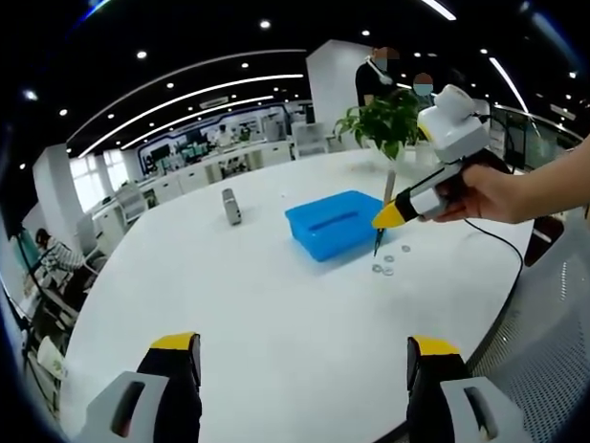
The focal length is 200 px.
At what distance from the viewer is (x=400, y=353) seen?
15.5 centimetres

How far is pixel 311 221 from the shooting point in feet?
1.332

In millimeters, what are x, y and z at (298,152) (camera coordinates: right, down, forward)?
(48, -1003, 2820)

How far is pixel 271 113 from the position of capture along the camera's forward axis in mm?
4958

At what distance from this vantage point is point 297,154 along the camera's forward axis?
282.0cm

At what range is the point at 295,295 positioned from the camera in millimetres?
263

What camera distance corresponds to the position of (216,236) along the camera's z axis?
458mm

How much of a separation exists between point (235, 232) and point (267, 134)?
3170 mm

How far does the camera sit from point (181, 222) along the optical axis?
0.605 m

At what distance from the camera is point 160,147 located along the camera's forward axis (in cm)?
422.4

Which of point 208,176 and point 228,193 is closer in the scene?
point 228,193

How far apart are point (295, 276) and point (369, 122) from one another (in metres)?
0.630

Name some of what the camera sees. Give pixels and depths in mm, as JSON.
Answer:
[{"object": "container", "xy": [336, 224], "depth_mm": 408}, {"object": "potted plant", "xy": [395, 119], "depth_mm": 557}]

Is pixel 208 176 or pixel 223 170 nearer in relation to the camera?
pixel 208 176

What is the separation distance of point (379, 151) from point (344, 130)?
15.5 cm

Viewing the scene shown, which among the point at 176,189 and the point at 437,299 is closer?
the point at 437,299

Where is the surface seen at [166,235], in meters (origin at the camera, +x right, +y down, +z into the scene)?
(-0.396, 0.035, 0.532)

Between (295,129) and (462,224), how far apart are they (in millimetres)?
2831
